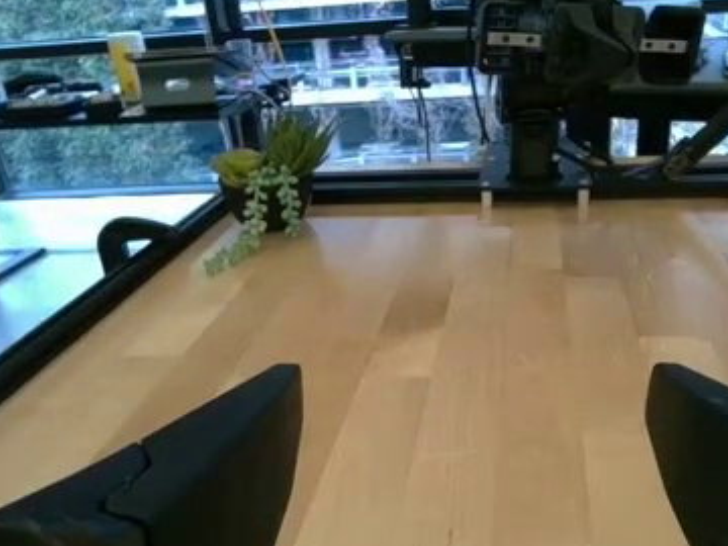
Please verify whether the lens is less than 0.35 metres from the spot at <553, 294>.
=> nope
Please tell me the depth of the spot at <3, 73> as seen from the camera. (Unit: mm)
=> 2584 millimetres.
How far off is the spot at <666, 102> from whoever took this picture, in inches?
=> That's 40.2 inches.
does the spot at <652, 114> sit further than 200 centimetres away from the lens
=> nope
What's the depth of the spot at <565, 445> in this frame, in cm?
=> About 35.2 centimetres from the camera.
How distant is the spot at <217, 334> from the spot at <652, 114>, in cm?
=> Best guess: 84.2 centimetres.
